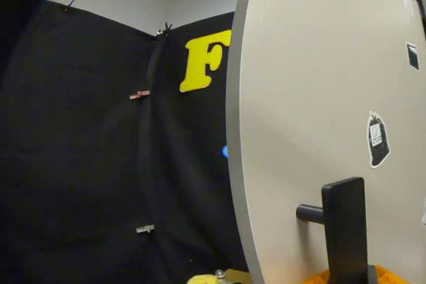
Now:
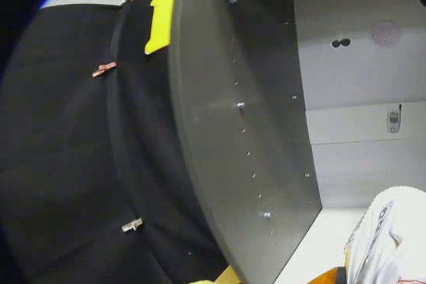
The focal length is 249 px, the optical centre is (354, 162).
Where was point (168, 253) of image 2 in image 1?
[172, 257]
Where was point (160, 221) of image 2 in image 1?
[170, 231]
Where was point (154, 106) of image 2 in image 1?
[182, 138]
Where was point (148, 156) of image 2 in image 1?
[173, 176]
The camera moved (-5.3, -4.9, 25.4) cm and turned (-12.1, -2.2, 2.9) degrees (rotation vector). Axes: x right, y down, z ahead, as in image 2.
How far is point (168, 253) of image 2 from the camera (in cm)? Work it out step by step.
Match in image 1: (172, 257)
Lens distortion: too large to triangulate
Depth by eye ≈ 68.4 cm
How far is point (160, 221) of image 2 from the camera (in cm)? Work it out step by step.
Match in image 1: (170, 231)
Lens distortion: too large to triangulate
Depth by eye ≈ 65.1 cm
